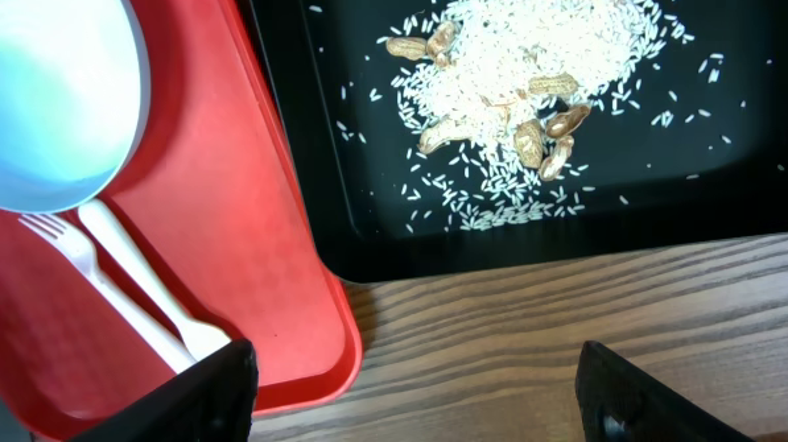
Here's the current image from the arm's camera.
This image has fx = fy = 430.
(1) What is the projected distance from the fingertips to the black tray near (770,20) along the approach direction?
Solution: About 6.1 inches, forward only.
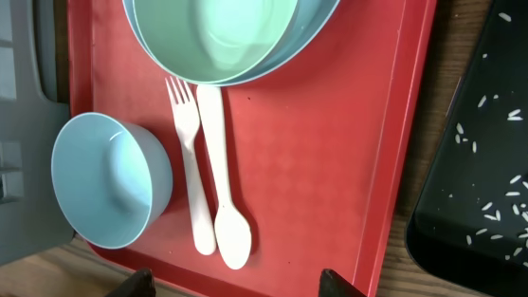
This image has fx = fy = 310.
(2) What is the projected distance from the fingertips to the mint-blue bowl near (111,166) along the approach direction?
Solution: About 8.5 inches, forward only.
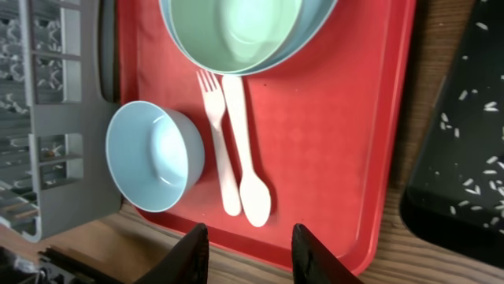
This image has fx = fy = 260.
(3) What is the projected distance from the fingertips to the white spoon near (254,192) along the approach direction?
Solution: About 5.7 inches, forward only.
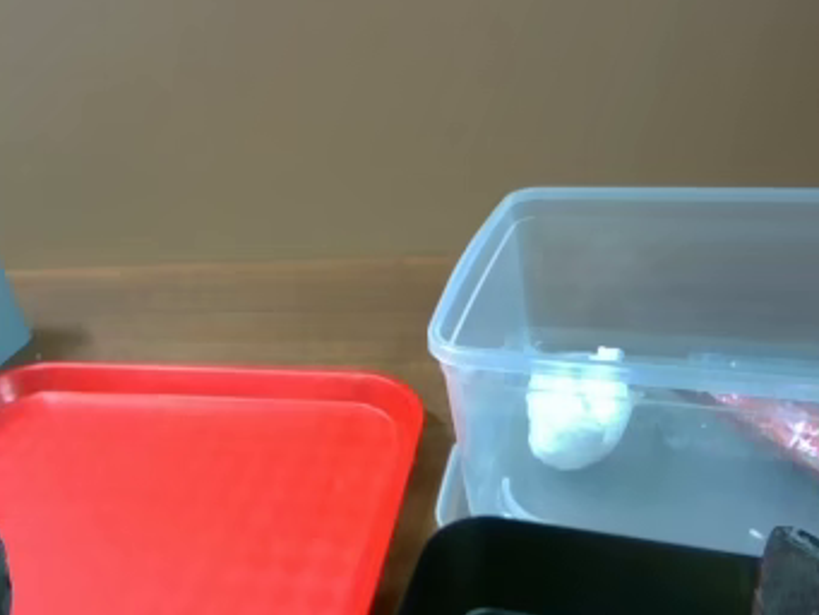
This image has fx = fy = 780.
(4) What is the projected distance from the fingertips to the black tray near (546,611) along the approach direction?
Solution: About 5.8 inches, forward only.
